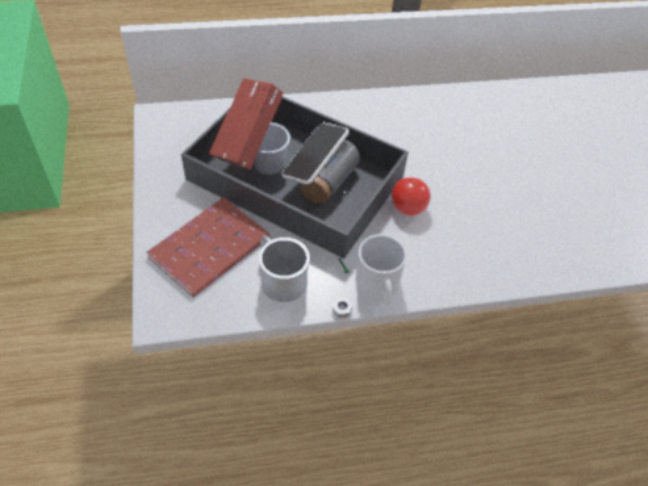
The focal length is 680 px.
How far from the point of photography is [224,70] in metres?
1.647

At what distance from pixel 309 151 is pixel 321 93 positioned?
0.279m

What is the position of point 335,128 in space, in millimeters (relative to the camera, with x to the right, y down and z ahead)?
(24, -236, 1390)

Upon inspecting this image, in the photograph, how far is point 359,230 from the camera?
1.312 m

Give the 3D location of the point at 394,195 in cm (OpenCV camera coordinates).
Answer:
(14.1, -9.6, 134.5)

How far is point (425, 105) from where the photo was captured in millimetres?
1586

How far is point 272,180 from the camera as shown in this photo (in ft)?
4.650

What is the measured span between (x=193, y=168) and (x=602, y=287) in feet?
2.741

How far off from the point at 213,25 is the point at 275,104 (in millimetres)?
337

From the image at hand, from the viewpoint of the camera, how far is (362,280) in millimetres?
1233

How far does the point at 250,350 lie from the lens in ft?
6.470

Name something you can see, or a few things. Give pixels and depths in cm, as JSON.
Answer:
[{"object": "mug", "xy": [383, 260], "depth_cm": 129.5}, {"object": "box", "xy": [246, 122], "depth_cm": 133.5}, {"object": "jar", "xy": [331, 174], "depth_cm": 134.9}, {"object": "phone", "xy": [314, 153], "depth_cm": 136.5}]

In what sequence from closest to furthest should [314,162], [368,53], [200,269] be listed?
[200,269]
[314,162]
[368,53]

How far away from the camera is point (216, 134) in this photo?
1.431 metres

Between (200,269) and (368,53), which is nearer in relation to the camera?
(200,269)

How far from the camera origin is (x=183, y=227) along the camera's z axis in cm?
131.6

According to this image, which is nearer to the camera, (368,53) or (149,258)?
(149,258)

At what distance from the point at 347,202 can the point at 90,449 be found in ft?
3.225
